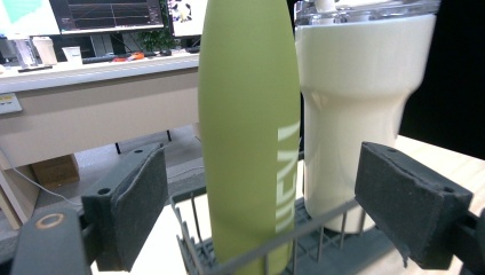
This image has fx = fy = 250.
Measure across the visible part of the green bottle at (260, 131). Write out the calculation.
True span ≈ 6.2 cm
Endpoints: (200, 131), (299, 131)
Span in pixels = 299 - 200 = 99 px
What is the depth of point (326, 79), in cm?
18.4
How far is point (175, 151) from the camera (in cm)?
200.8
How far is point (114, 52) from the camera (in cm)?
165.0
